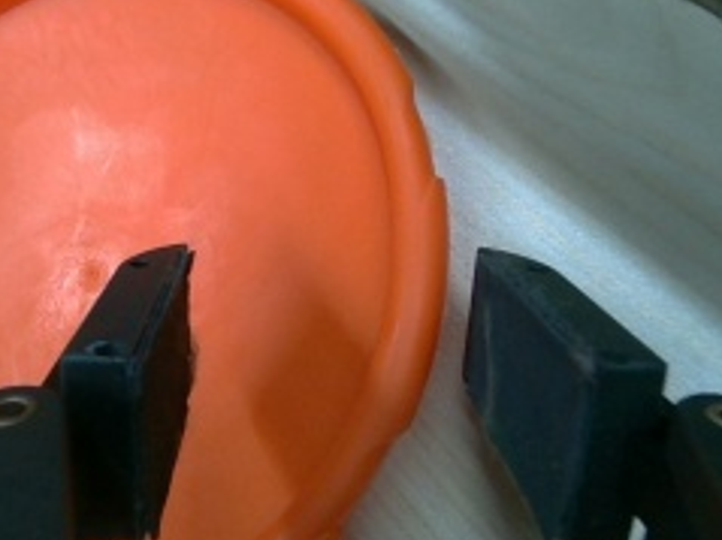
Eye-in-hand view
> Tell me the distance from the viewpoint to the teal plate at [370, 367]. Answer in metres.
not in view
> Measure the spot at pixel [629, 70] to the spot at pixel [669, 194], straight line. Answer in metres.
about 0.025 metres
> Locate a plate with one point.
[80, 188]
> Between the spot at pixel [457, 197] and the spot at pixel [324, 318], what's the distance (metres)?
about 0.035 metres
